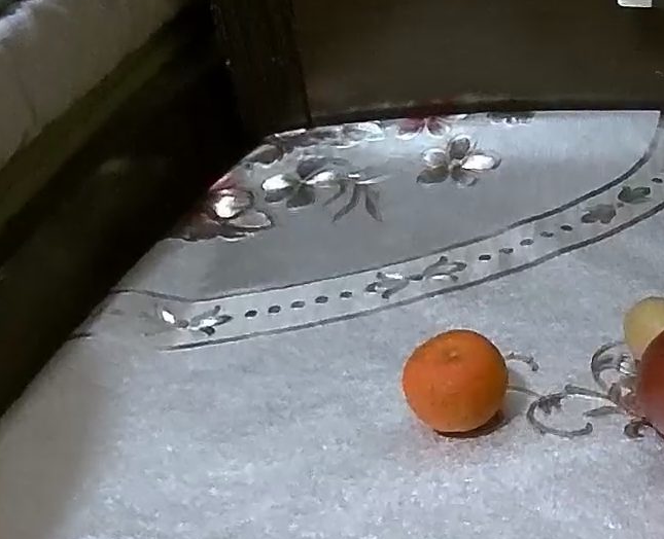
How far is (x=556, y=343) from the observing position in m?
0.281

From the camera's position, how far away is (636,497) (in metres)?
0.215

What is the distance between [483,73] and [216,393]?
0.243 meters

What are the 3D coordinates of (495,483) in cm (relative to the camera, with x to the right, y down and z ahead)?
(5.2, 6.8, 23.3)

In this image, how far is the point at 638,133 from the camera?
389 mm

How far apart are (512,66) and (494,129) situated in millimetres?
39

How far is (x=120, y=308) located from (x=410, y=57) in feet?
0.702

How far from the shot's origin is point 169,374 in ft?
1.018

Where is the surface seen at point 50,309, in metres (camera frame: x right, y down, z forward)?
(-0.129, 0.011, 0.335)

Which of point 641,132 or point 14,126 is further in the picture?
point 641,132

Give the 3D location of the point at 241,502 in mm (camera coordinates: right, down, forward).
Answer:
(-32, 76, 249)

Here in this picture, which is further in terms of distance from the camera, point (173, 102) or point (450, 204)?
point (173, 102)

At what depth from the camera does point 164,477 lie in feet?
0.869

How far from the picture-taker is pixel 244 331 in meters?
0.324

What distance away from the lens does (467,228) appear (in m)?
0.355

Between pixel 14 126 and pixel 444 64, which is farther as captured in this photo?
pixel 444 64

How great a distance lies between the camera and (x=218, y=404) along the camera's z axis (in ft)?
0.953

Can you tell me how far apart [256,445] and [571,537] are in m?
0.117

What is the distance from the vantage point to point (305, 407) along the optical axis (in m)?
0.279

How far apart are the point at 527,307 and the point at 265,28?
24.9 centimetres

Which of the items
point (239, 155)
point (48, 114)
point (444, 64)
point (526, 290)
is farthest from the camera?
point (239, 155)

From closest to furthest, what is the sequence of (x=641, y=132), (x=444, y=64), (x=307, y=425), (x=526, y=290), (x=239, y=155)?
(x=307, y=425), (x=526, y=290), (x=641, y=132), (x=444, y=64), (x=239, y=155)

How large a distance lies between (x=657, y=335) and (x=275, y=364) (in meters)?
0.146
